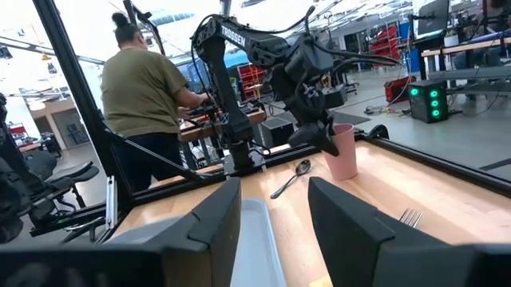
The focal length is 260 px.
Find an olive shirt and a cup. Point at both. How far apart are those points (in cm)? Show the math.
Olive shirt: at (144, 80), depth ≈ 136.2 cm
Cup: at (341, 163), depth ≈ 55.5 cm
Offset in the image plane ≈ 86.5 cm
Depth offset = 136.2 - 55.5 = 80.7 cm
Straight-line distance = √(offset in the image plane² + depth offset²) = √(86.5² + 80.7²) = 118.3 cm
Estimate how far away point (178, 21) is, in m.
4.901
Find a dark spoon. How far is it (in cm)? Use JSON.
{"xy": [302, 168], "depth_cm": 68.7}
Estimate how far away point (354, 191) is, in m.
0.507
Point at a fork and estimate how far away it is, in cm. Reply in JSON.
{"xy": [407, 216], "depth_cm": 39.2}
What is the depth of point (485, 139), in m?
2.436
